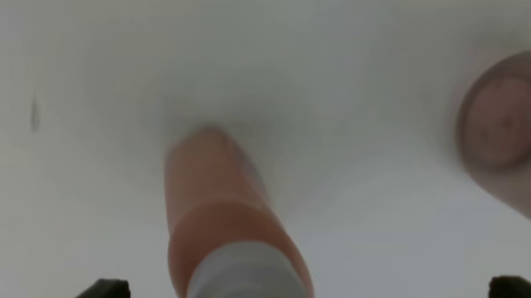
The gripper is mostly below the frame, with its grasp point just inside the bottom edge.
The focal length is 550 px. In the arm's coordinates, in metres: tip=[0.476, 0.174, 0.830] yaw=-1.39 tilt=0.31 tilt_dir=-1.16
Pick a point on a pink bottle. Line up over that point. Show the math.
Pink bottle: at (219, 213)
Going straight down, the gripper lands at: (311, 295)
Offset right in the image ≈ -0.016 m
Offset up in the image ≈ 0.012 m
Image right, in the arm's axes = (cos(yaw), sin(yaw)) = (cos(-1.39), sin(-1.39)) = (0.180, -0.984)
Image up, in the arm's axes = (-sin(yaw), cos(yaw)) = (0.984, 0.180)
Move = offset right * image right + offset up * image up = -0.016 * (0.180, -0.984) + 0.012 * (0.984, 0.180) = (0.009, 0.018) m
Target = tip + move = (0.476, 0.174) + (0.009, 0.018) = (0.485, 0.192) m
Length of the move = sqrt(0.009^2 + 0.018^2) = 0.02012 m
Lined up to begin with (within 0.02 m)? 0.02012 >= 0.02, so no
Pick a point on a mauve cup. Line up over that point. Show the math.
Mauve cup: at (509, 132)
Going straight down, the gripper lands at: (311, 295)
Offset right in the image ≈ 0.101 m
Offset up in the image ≈ 0.011 m
Image right, in the arm's axes = (cos(yaw), sin(yaw)) = (cos(-1.39), sin(-1.39)) = (0.180, -0.984)
Image up, in the arm's axes = (-sin(yaw), cos(yaw)) = (0.984, 0.180)
Move = offset right * image right + offset up * image up = 0.101 * (0.180, -0.984) + 0.011 * (0.984, 0.180) = (0.029, -0.097) m
Target = tip + move = (0.476, 0.174) + (0.029, -0.097) = (0.505, 0.077) m
Length of the move = sqrt(0.029^2 + (-0.097)^2) = 0.101 m
Lined up to begin with (within 0.02 m)? 0.101 >= 0.02, so no
